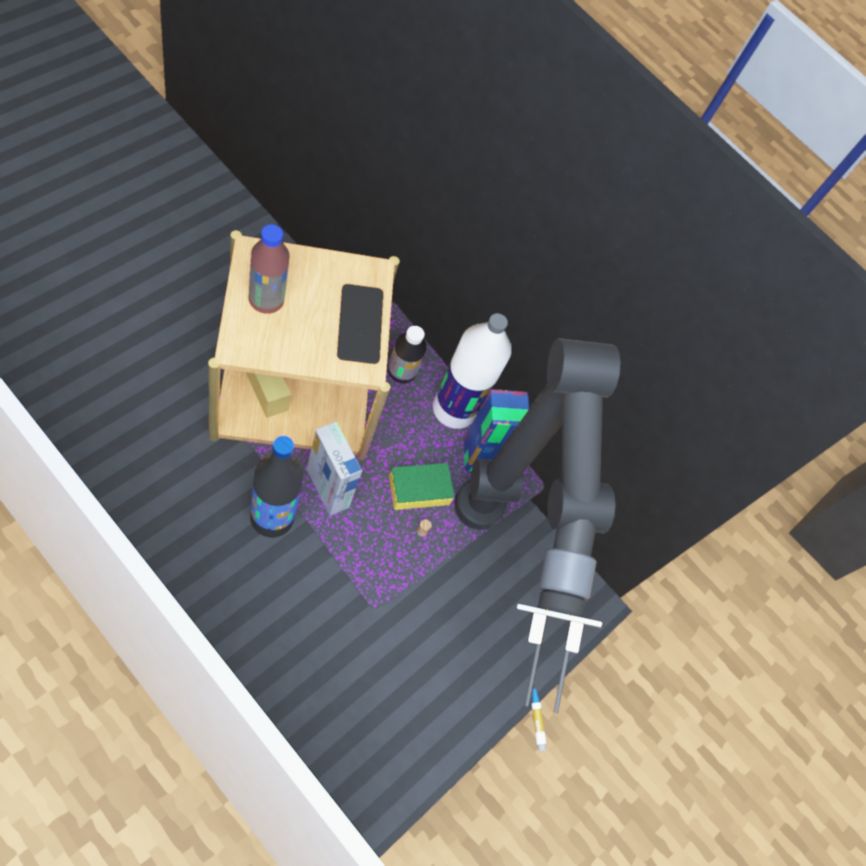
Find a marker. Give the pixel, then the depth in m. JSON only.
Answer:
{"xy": [538, 721], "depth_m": 1.255}

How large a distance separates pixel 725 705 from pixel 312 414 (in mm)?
1384

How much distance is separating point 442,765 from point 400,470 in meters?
0.50

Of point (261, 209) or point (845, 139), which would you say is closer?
point (261, 209)

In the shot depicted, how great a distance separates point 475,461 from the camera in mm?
1610

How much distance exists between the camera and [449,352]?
7.825ft

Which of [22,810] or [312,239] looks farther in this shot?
[312,239]

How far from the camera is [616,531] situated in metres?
2.26

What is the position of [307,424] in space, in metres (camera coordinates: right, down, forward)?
(-0.228, -0.015, 1.706)

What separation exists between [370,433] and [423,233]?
73.4 cm

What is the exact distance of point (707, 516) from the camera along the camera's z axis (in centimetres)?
196.2

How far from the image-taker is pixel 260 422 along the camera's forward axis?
1689 mm

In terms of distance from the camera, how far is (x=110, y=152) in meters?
1.90

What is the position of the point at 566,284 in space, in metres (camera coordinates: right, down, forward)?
(0.269, -0.299, 1.888)

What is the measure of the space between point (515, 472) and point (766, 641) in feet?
4.39

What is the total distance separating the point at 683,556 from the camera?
255.0 cm

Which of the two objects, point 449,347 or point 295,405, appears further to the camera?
point 449,347

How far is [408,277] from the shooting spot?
2336 mm
